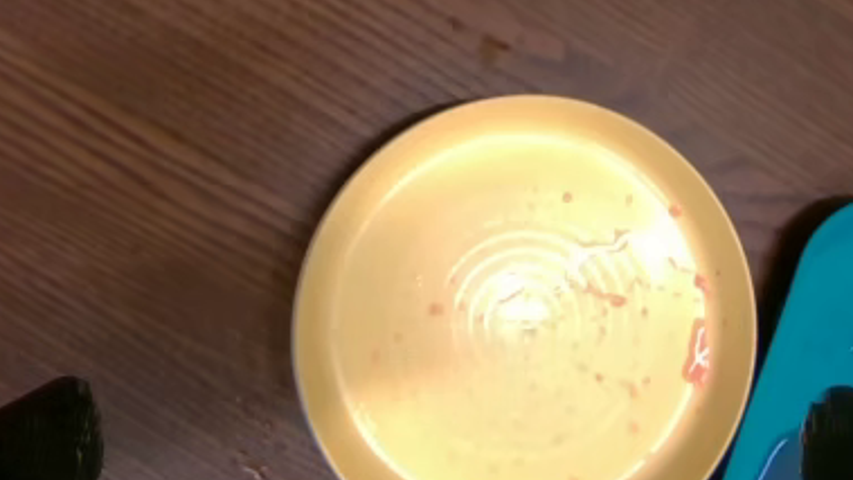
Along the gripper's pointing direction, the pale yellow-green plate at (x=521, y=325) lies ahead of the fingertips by 17.3 cm.
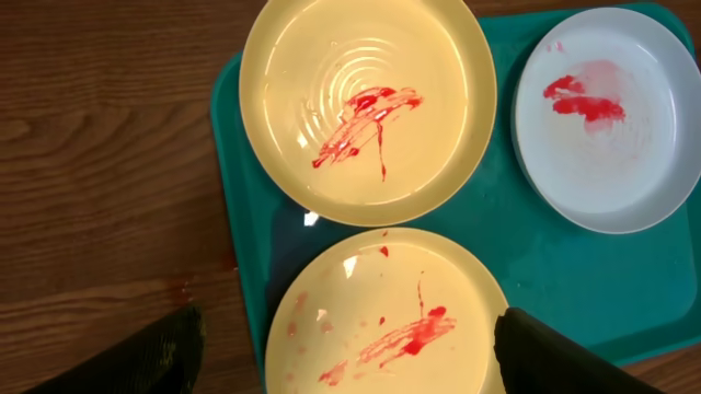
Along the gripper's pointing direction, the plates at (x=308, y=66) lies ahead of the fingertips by 19.8 cm.
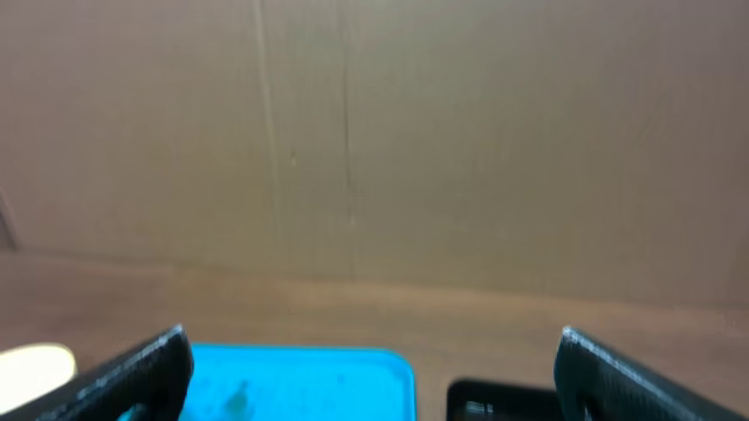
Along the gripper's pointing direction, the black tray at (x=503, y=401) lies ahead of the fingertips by 23.4 cm.
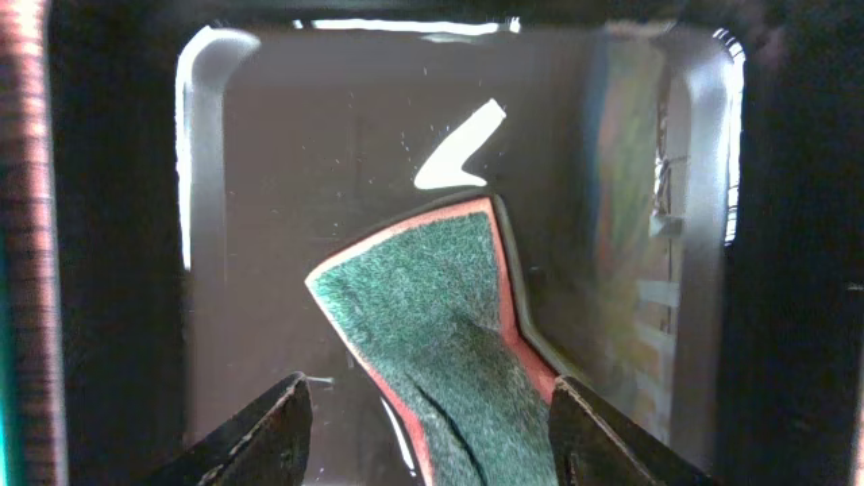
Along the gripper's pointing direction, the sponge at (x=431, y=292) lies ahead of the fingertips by 2.9 cm.
